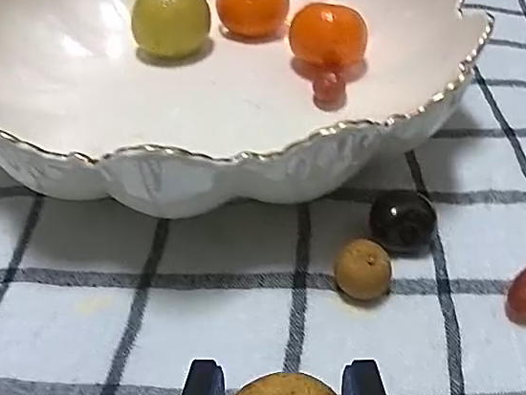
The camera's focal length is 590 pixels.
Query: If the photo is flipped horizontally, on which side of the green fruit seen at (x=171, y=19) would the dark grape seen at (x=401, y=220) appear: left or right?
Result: left
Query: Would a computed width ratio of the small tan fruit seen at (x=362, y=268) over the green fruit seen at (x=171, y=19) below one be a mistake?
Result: no
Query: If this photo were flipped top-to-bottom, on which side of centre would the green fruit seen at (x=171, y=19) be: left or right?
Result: left
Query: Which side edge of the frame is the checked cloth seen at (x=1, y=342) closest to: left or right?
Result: left
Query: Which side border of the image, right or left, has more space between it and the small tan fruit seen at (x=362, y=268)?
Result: left
